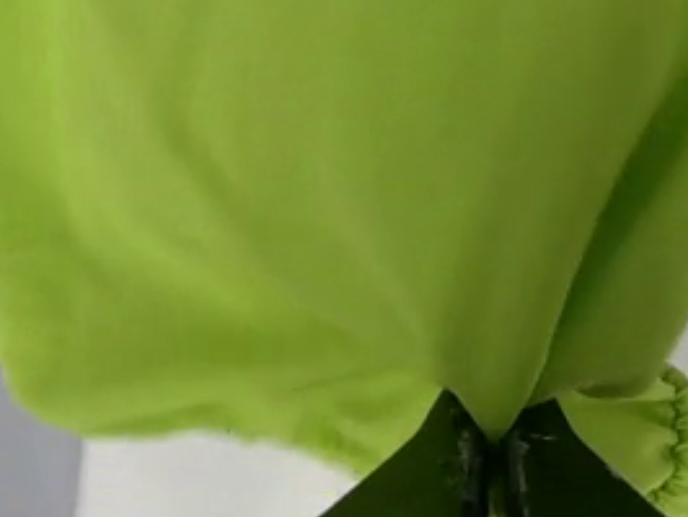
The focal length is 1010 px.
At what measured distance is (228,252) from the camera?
0.196m

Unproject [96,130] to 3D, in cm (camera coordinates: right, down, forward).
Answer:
(-4.9, -2.6, 21.3)

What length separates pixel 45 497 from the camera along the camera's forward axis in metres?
0.497

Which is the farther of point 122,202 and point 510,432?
point 122,202

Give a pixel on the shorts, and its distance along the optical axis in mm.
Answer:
(322, 11), 183 mm

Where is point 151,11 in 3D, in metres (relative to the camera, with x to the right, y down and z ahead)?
(-0.036, -0.048, 0.202)

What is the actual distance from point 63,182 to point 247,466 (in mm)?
200

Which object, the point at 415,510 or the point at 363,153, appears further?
the point at 363,153

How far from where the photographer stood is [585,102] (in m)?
0.156

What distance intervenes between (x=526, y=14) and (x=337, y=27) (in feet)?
0.117

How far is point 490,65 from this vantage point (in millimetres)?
165

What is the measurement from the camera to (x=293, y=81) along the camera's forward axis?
186mm

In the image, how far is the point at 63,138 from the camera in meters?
0.222

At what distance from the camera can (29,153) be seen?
0.230 m

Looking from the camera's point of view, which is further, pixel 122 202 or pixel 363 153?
pixel 122 202

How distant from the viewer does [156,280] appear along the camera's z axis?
0.702 feet

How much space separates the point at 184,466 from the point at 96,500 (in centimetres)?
6.3

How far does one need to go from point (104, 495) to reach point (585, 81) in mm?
354
